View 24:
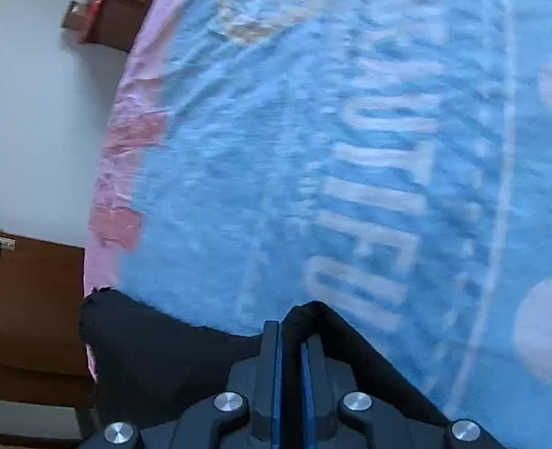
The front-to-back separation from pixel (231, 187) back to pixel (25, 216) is 54.6 inches.
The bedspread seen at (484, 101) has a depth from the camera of 4.5 inches.
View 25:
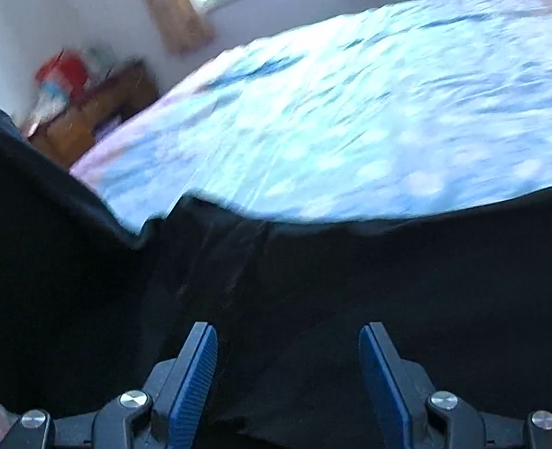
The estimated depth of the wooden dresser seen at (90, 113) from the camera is 76.2 inches.
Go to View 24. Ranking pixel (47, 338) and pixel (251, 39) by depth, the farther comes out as pixel (47, 338).
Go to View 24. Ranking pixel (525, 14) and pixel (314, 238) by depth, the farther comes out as pixel (314, 238).
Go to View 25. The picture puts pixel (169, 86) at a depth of 98.8 inches.
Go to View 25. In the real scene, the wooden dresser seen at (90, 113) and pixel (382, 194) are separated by 86.3 inches, point to point.
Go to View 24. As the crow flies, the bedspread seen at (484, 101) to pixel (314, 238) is 4.0 inches.
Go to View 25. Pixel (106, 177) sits 24.2 inches from the camera.
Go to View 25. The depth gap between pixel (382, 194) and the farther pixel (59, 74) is 68.9 inches.
